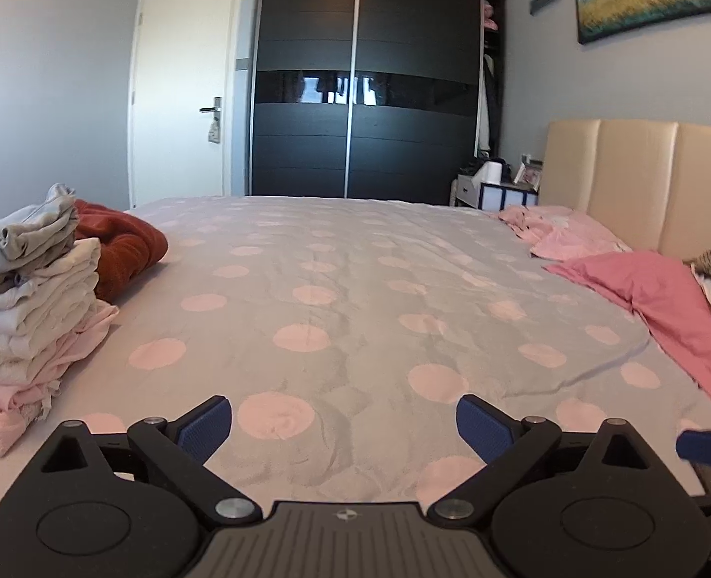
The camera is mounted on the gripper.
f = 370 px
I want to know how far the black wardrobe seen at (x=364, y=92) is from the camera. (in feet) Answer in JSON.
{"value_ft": 7.8}

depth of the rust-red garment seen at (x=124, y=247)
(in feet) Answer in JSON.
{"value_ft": 1.8}

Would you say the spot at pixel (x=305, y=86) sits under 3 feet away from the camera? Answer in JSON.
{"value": false}

